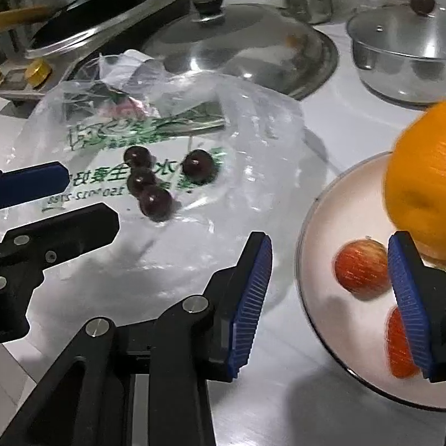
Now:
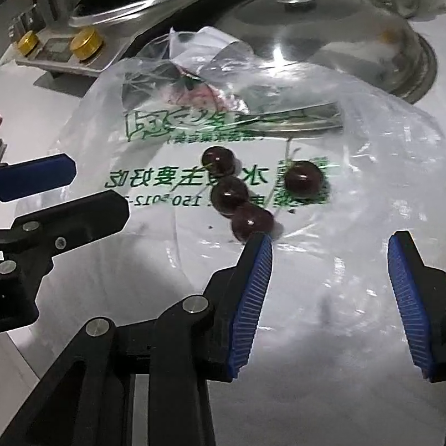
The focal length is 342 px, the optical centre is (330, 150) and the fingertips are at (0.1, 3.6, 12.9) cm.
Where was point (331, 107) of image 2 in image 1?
[217, 105]
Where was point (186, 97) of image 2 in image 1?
[115, 109]
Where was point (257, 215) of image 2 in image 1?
[156, 194]
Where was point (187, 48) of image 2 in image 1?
[113, 69]
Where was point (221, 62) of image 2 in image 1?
[137, 77]
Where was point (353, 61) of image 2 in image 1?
[258, 64]
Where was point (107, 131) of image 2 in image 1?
[54, 143]
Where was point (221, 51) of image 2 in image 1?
[137, 68]
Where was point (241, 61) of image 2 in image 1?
[153, 75]
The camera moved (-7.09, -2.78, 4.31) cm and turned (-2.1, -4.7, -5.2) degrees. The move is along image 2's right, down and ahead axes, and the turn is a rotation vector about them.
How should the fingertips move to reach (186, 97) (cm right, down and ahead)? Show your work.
Same point in image 1: (115, 109)
Lens distortion: too large to triangulate
Depth by eye ~ 29.5 cm
Right of the camera ~ -13.3 cm
Down from the camera ~ -4.9 cm
Offset = (right, down, depth) - fingertips = (-13.3, -4.9, 29.5) - (0.1, 3.6, 12.9) = (-13.4, -8.5, 16.6) cm
Would closing now pinch that exact spot? no
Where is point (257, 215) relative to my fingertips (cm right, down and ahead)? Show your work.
Same point in image 1: (156, 194)
Lens distortion: too large to triangulate
Depth by eye ~ 20.6 cm
Right of the camera ~ -4.5 cm
Down from the camera ~ 4.1 cm
Offset = (right, down, depth) - fingertips = (-4.5, 4.1, 20.6) - (0.1, 3.6, 12.9) = (-4.6, 0.5, 7.7) cm
Would closing now pinch that exact spot? no
